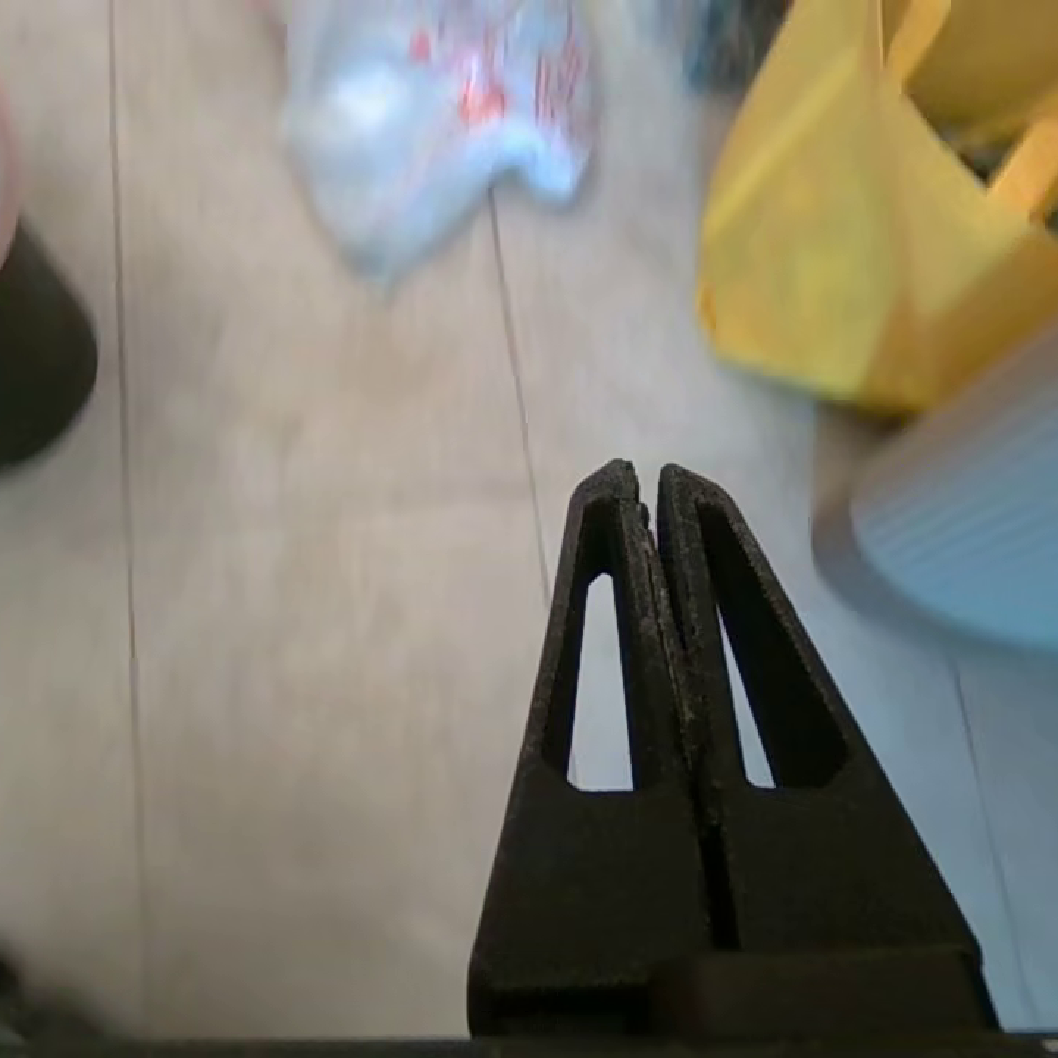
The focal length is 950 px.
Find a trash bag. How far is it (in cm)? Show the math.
Location: (440, 85)
Opposite edges: (284, 142), (594, 131)
Size in pixels = √((594 - 284)² + (142 - 131)²) = 310 px
Physical size ≈ 23.9 cm
Distance from the camera = focal length · physical size / size in pixels = 950 · 23.9 / 310 = 73.2 cm
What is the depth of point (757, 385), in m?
0.766
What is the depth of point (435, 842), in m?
0.669
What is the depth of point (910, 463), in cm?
56.3
